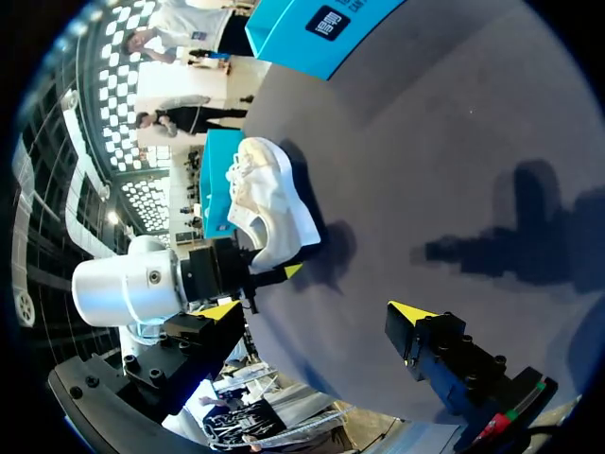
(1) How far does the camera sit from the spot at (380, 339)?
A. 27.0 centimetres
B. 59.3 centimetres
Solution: A
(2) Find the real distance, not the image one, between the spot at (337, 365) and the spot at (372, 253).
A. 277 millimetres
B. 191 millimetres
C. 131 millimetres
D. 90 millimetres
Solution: A
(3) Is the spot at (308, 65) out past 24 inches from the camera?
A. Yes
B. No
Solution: B
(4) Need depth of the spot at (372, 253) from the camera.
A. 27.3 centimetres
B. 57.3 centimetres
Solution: A
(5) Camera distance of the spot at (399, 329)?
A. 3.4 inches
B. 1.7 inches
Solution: A
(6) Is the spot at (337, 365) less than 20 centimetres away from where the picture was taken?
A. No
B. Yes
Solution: A
